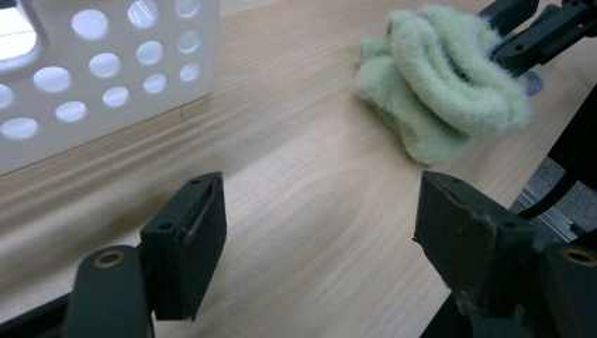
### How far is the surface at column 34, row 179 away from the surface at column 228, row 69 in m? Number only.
0.097

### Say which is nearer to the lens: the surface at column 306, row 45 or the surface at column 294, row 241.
surface at column 294, row 241

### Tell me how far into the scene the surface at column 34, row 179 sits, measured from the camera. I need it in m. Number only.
0.111

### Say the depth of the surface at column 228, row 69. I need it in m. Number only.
0.163

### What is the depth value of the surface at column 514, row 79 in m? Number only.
0.150

